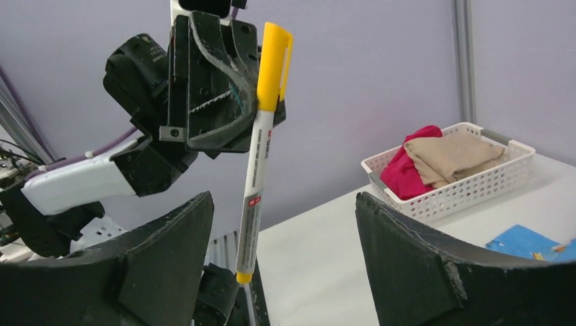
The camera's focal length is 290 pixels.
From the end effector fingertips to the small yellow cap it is 0.056m.
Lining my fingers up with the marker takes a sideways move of 0.003m to the left.
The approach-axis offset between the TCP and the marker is 0.053m.
